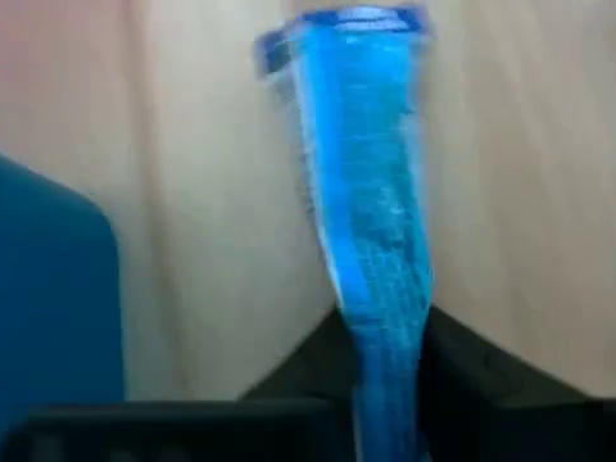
Tell me the distance between pixel (475, 177) and the blue bar located at (363, 257). A rough figure will do. Use a full sentence.
As the crow flies, pixel (475, 177) to the blue bar located at (363, 257) is 4 cm.

Which of the two, pixel (413, 254) or pixel (560, 336), is further from the camera? Use a full sentence.
Depth comparison of pixel (413, 254) and pixel (560, 336): the farther is pixel (560, 336).

Please report the distance between the lens and pixel (200, 312). A rough figure will do. Tell me briefly.
Measured from the camera, pixel (200, 312) is 11 cm away.

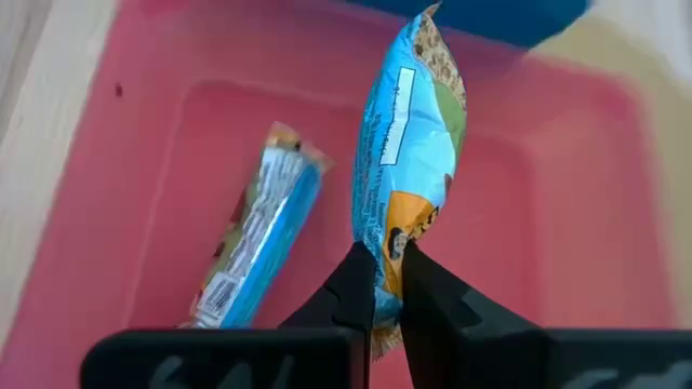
Tell me the distance between the light-blue granola bar located at (406, 162) and pixel (342, 225). A rough figure will do. Use a full sentence.
As the crow flies, the light-blue granola bar located at (406, 162) to pixel (342, 225) is 9 cm.

Which of the two, the light-blue granola bar located at (406, 162) or pixel (136, 121), is further from the camera? Use a full sentence.
Depth comparison of the light-blue granola bar located at (406, 162) and pixel (136, 121): the farther is pixel (136, 121).

Please report the distance between the lens and pixel (292, 276). A rough figure will do. Tell me briefly.
Measured from the camera, pixel (292, 276) is 17 cm away.

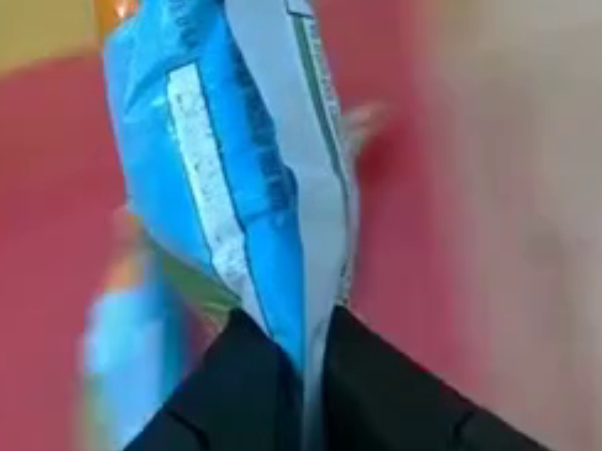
Tell me the distance between the blue-wrapped granola bar located at (201, 35) and pixel (245, 294). A rough figure will do. Use a full sentence.
As the crow flies, the blue-wrapped granola bar located at (201, 35) to pixel (245, 294) is 3 cm.

Which of the two, pixel (489, 80) or the blue-wrapped granola bar located at (201, 35), is further from the camera? Use a full sentence.
Depth comparison of pixel (489, 80) and the blue-wrapped granola bar located at (201, 35): the farther is pixel (489, 80).

Please report the distance between the lens and pixel (215, 269). A rough figure will do. Tell me briefly.
Measured from the camera, pixel (215, 269) is 9 cm away.

